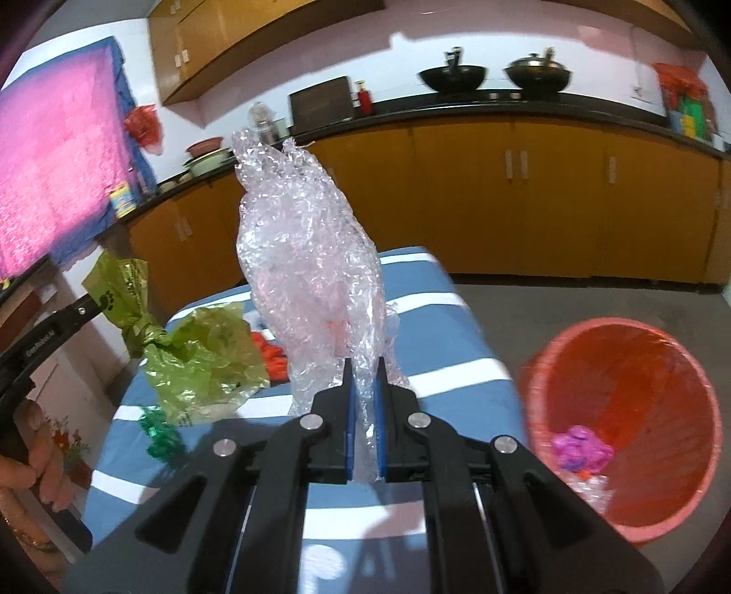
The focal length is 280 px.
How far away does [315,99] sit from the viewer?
1350mm

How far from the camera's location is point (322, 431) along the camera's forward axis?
0.236 feet

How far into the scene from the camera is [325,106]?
135.6 centimetres

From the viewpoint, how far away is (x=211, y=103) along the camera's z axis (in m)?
1.57

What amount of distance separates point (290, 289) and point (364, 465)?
0.08 meters

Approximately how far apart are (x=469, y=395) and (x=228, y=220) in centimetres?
159.6

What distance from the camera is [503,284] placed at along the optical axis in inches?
45.45

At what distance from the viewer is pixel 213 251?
1.43 metres

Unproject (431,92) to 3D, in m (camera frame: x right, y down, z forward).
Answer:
(0.357, -1.101, 1.172)

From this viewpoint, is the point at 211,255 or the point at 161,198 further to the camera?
the point at 211,255

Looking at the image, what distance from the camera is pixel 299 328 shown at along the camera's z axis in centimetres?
11.1

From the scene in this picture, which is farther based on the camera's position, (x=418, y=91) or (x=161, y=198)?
(x=418, y=91)

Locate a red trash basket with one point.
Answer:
(639, 411)

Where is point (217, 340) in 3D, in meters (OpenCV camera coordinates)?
(-0.094, 0.027, 0.162)

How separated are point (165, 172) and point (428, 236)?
186.0cm

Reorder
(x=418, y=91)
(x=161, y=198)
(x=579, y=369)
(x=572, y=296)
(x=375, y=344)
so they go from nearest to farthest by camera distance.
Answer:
1. (x=375, y=344)
2. (x=579, y=369)
3. (x=572, y=296)
4. (x=161, y=198)
5. (x=418, y=91)

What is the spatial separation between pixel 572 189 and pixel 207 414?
1.18 m

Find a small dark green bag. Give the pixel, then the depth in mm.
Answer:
(160,434), 228 mm

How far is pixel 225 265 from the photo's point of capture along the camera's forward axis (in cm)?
152.2
